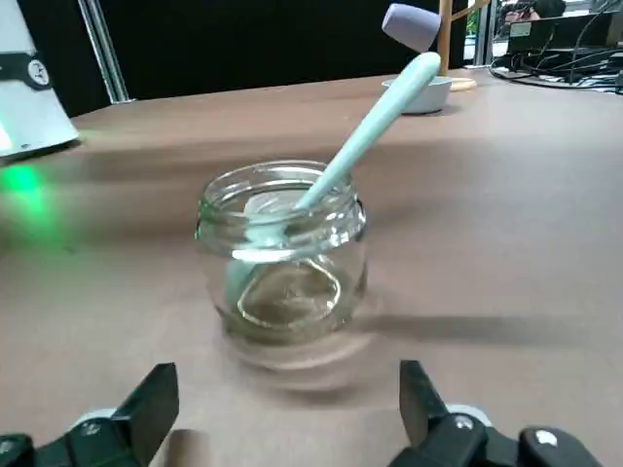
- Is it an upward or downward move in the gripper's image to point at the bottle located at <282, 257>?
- up
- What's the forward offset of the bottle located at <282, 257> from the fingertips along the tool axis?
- 0.8 centimetres
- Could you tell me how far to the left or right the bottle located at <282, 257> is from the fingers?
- 0.4 centimetres to the left
